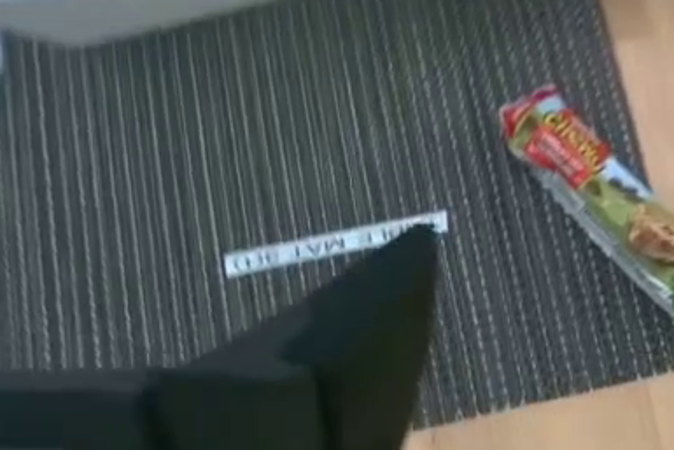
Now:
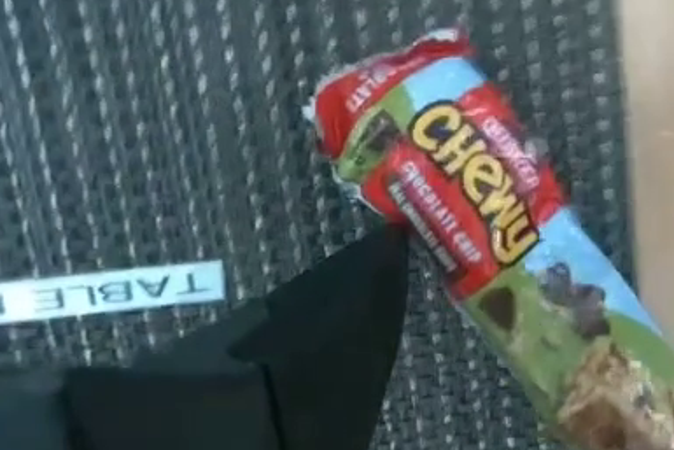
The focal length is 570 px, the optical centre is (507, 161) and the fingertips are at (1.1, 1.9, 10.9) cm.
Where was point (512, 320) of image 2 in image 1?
[600, 194]
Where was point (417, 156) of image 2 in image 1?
[547, 131]
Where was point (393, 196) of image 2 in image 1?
[539, 148]
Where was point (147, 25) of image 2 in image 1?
[410, 104]
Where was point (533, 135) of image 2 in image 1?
[591, 129]
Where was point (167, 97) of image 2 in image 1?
[419, 136]
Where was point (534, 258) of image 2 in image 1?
[604, 173]
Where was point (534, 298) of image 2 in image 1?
[608, 186]
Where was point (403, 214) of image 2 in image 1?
[545, 155]
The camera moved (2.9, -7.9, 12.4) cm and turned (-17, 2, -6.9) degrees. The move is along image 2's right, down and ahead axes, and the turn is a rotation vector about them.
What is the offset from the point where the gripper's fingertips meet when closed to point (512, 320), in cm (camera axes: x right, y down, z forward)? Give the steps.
In image 1: (600, 194)
Lens distortion: small
Corrected for the turn = (600, 194) rotated by (17, -2, 6.9) degrees = (587, 33)
Parallax in y = 33 − 320 = -287 px
Pixels from centre = 33 − 161 = -128 px
Depth = (focal length × move down − pixels from centre × move ahead) / parallax = (570 × (-7.9) − (-128) × 12.4) / (-287) = (-4503 − (-1587.2)) / (-287) = -2915.8 / (-287) = 10.2 cm
Right of the camera = (x − centre x) × depth / focal length = (512 − 507) × 10.2 / 570 = 0.1 cm
Down from the camera = (y − centre y) × depth / focal length = (320 − 161) × 10.2 / 570 = 2.8 cm
Offset = (right, down, depth) − fingertips = (0.1, 2.8, 10.2) − (1.1, 1.9, 10.9) = (-1.0, 0.9, -0.7) cm
Between the fingers? yes
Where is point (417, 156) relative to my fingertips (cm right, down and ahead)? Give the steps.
In image 1: (547, 131)
Lens distortion: small
Corrected for the turn = (547, 131) rotated by (17, -2, 6.9) degrees = (543, -42)
Parallax in y = -42 − 156 = -198 px
Pixels from centre = -42 − 161 = -203 px
Depth = (focal length × move down − pixels from centre × move ahead) / parallax = (570 × (-7.9) − (-203) × 12.4) / (-198) = (-4503 − (-2517.2)) / (-198) = -1985.8 / (-198) = 10.0 cm
Right of the camera = (x − centre x) × depth / focal length = (417 − 507) × 10.0 / 570 = -1.6 cm
Down from the camera = (y − centre y) × depth / focal length = (156 − 161) × 10.0 / 570 = -0.1 cm
Offset = (right, down, depth) − fingertips = (-1.6, -0.1, 10.0) − (1.1, 1.9, 10.9) = (-2.7, -2.0, -0.9) cm
Between the fingers? no
